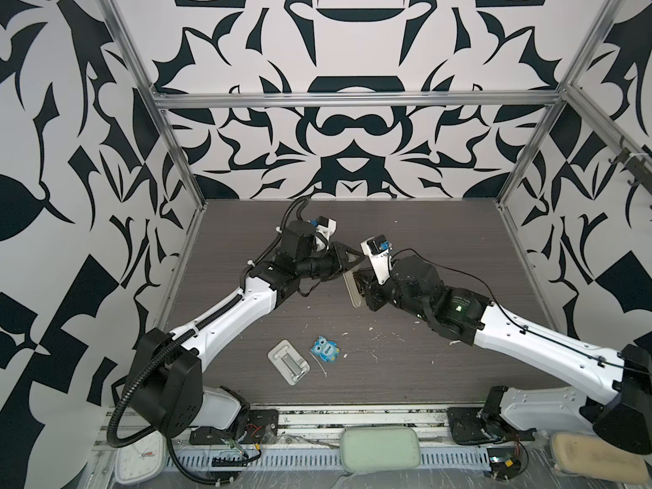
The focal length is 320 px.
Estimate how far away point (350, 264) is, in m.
0.72
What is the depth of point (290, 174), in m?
1.19
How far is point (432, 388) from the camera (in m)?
0.81
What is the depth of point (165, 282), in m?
1.05
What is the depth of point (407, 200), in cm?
126.8
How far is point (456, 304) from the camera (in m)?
0.53
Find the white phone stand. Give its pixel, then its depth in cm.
(293, 367), 82.1 cm
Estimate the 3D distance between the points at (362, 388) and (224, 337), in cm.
45.9
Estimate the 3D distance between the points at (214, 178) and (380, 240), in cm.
82.8
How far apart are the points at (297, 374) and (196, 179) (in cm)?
80.5
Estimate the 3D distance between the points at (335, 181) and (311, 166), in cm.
11.1
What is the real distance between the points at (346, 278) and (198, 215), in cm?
78.6
